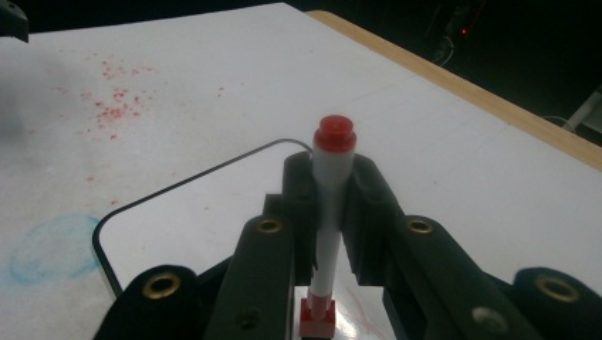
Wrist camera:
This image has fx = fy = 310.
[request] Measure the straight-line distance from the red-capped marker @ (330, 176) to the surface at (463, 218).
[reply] Best guess: 18.0cm.
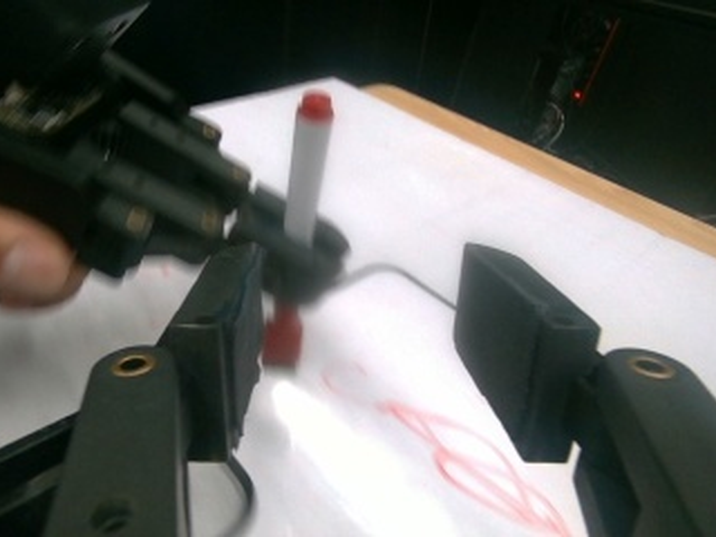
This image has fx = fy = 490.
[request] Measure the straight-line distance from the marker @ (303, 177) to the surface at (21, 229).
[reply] Best guess: 8.3cm.
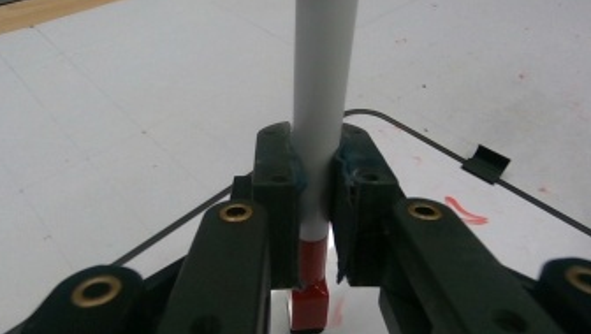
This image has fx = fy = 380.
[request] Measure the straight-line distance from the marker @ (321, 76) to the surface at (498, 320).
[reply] Best guess: 5.1cm.
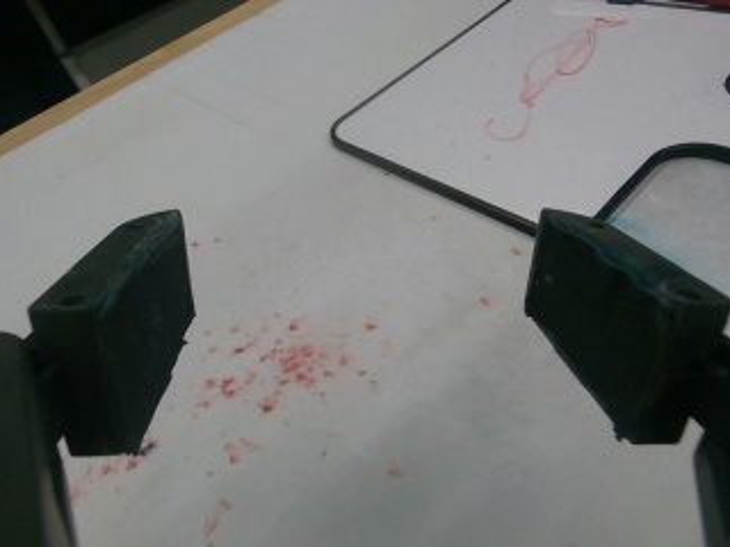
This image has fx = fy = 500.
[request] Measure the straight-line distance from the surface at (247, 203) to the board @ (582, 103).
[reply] Best guess: 18.4cm.
